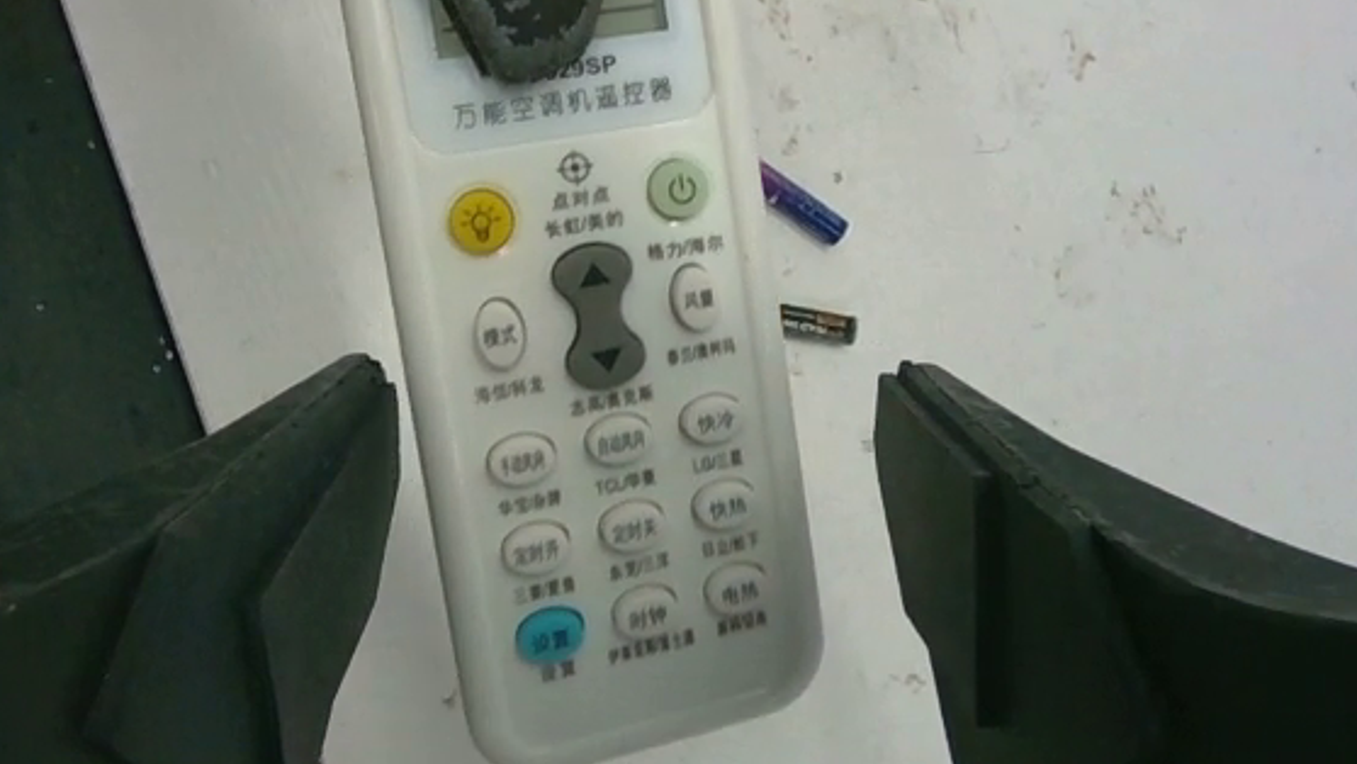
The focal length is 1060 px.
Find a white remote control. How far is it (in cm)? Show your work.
Pixel: (567, 186)
Endpoints: (393, 286), (760, 225)
Apparent size = √((760 − 393)² + (286 − 225)²) = 372 px
Physical size ≈ 4.6 cm
Distance from the camera = focal length × physical size / apparent size = 1060 × 4.6 / 372 = 13.1 cm
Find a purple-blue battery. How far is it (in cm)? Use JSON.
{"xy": [789, 198], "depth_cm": 36.2}
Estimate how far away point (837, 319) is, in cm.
35.6
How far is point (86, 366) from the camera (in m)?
0.291
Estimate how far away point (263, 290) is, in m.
0.310
